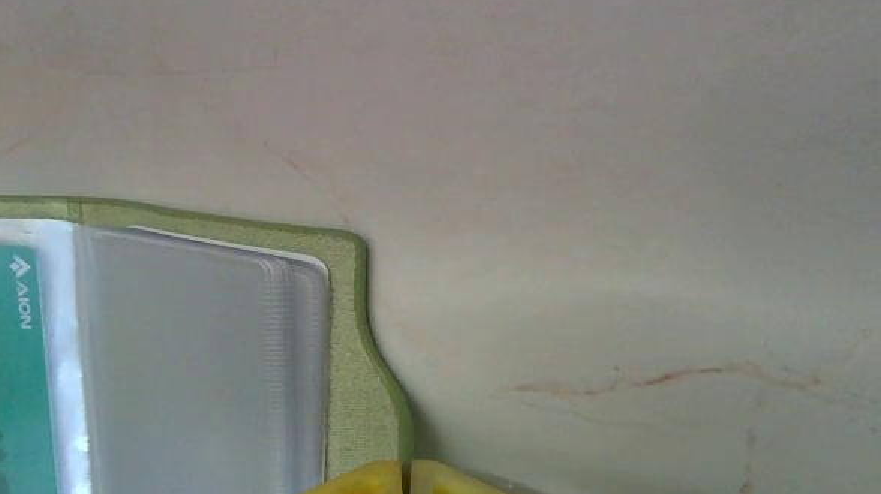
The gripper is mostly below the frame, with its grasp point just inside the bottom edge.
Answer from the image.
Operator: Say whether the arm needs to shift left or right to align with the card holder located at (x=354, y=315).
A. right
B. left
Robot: B.
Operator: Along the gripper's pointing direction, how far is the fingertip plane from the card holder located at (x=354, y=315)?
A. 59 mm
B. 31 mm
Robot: B.
